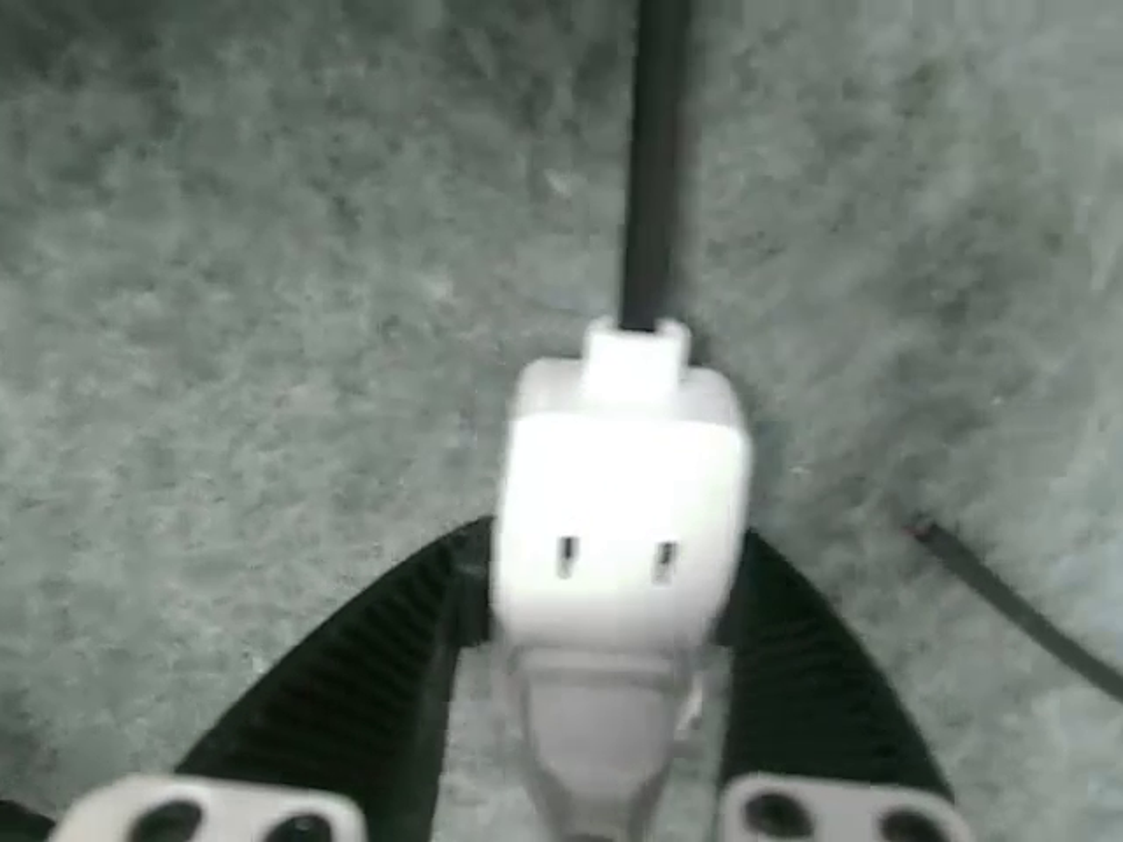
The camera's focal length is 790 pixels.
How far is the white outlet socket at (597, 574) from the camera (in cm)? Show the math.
True size ≈ 3.1 cm
Edge pixels: (492, 558), (727, 596)
Apparent size = sqrt((727 - 492)^2 + (596 - 558)^2) = 238 px
Depth = focal length * true size / apparent size = 790 * 3.1 / 238 = 10.3 cm
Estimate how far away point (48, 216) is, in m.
0.10
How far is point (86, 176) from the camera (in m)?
0.10
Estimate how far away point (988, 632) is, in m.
0.13
